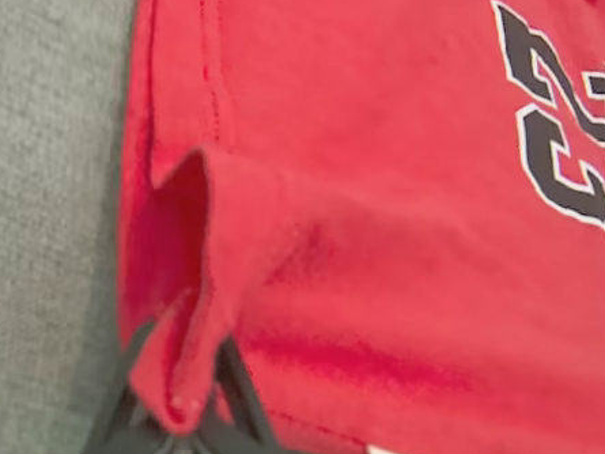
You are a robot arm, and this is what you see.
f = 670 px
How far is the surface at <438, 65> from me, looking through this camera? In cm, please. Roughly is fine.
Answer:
23 centimeters
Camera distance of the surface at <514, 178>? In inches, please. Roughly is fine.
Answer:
9 inches
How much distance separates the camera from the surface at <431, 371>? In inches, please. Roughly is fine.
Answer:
6 inches
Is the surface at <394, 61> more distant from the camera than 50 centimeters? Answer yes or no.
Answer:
No
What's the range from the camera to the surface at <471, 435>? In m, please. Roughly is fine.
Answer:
0.15 meters
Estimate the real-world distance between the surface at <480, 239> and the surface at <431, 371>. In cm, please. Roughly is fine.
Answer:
5 centimeters
